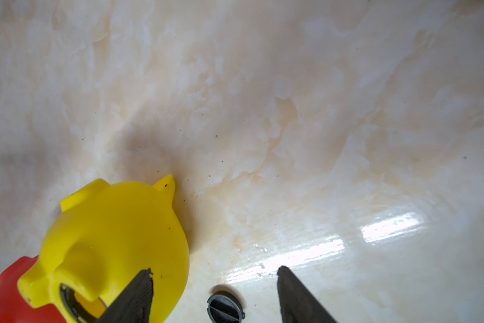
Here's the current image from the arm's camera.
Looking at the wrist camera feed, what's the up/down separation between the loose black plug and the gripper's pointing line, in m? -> 0.116 meters down
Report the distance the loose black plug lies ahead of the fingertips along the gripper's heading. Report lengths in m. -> 0.051 meters
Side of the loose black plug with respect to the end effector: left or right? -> right
